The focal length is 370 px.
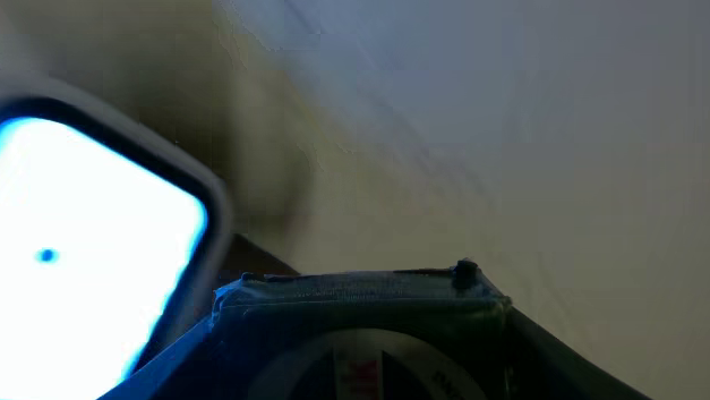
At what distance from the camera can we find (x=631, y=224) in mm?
211

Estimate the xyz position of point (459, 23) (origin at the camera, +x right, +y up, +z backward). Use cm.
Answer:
(3.8, 6.4, -13.3)

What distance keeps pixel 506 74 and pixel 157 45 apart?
14.2 centimetres

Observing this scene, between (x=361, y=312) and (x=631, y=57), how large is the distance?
5.69 inches

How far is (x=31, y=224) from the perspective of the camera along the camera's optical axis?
0.099 m

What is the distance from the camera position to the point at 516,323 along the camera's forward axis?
3.00 inches

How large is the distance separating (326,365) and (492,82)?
128 mm

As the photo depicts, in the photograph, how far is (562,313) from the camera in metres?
0.279

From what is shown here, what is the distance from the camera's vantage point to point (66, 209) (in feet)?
0.345

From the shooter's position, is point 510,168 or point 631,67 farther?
point 510,168

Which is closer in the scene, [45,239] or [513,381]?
[513,381]

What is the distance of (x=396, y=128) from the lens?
17.2 centimetres

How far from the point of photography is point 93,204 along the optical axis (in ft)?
0.361

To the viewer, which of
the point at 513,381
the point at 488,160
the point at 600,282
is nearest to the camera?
the point at 513,381

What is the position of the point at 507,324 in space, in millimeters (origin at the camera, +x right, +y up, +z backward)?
(32, -26, -76)

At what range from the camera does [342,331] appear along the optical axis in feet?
0.241

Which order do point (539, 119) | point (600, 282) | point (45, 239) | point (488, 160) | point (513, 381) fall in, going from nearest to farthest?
point (513, 381), point (45, 239), point (539, 119), point (488, 160), point (600, 282)

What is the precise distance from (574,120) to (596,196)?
5.8 cm

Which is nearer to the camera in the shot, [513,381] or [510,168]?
[513,381]

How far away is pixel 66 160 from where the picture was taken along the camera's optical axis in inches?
4.19

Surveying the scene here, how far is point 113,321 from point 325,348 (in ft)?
0.258

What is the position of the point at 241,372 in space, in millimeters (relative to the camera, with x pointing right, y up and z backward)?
(-23, -35, -75)

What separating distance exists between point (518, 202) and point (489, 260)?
0.177 ft
